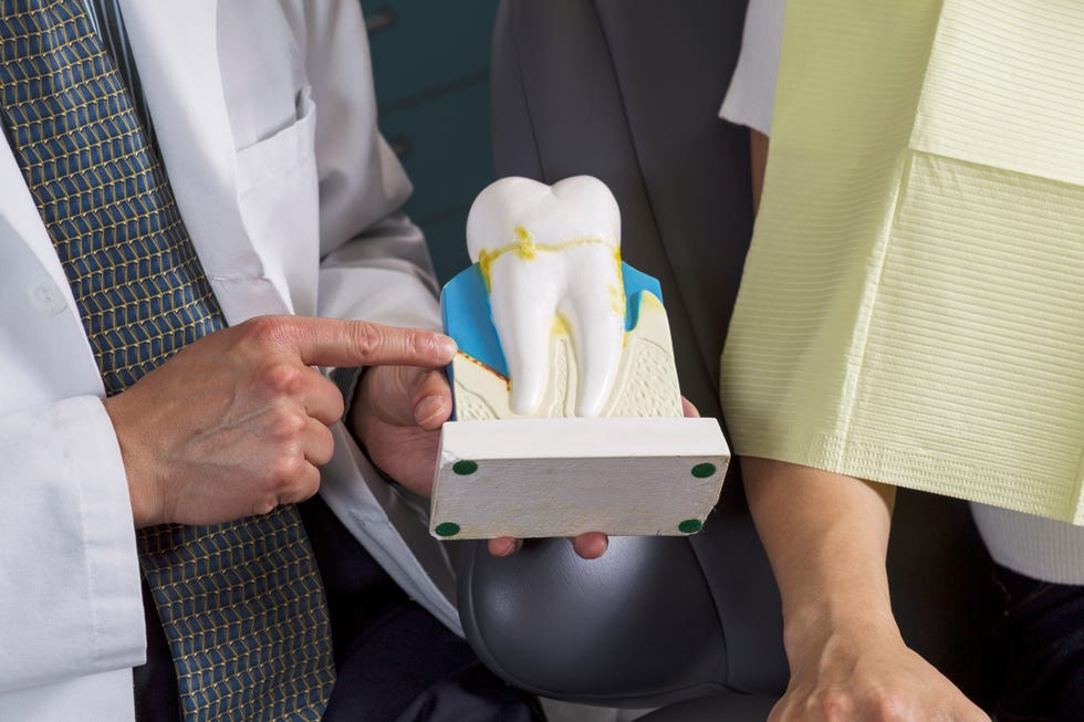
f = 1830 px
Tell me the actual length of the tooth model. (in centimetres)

17.2 centimeters

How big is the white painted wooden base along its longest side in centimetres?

13.6 centimeters

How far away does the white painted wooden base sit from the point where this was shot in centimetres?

85.2 centimeters

